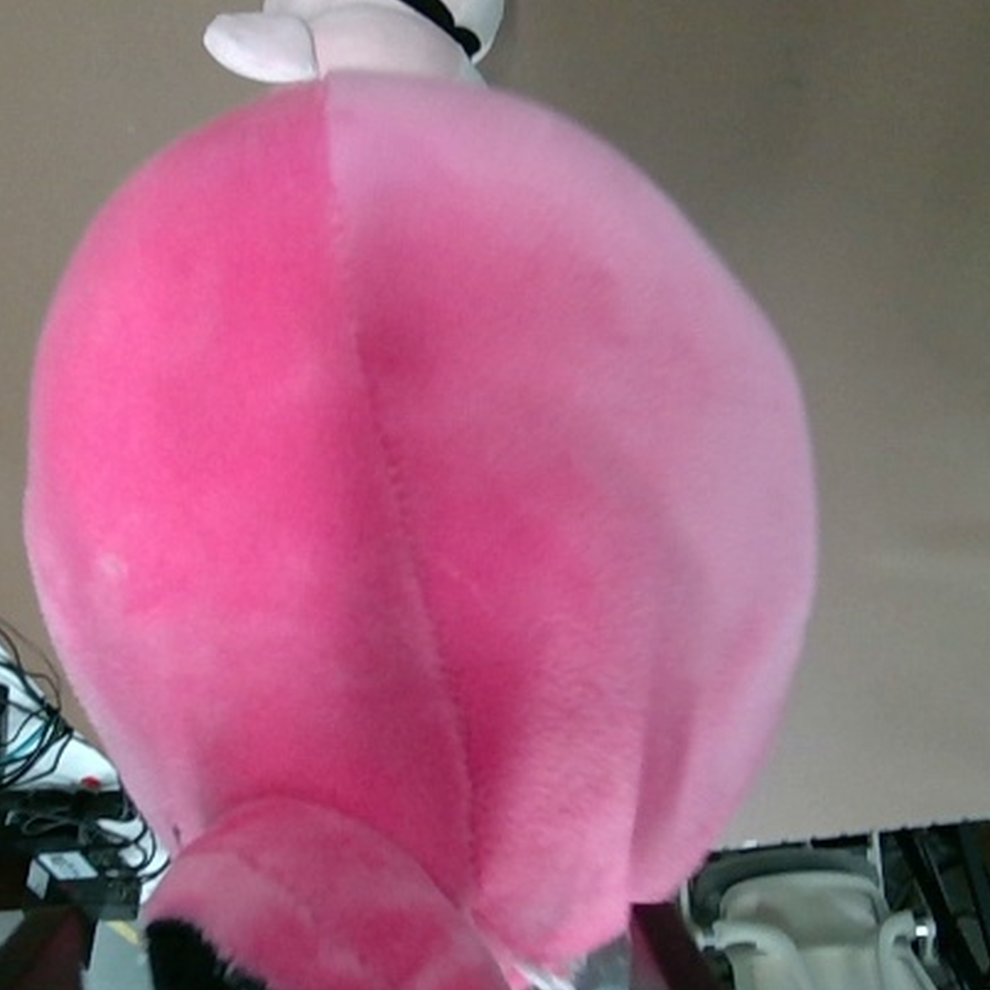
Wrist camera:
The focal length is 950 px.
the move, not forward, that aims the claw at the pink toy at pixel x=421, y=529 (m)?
right 0.011 metres and up 0.069 metres
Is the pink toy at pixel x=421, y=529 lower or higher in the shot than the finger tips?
higher
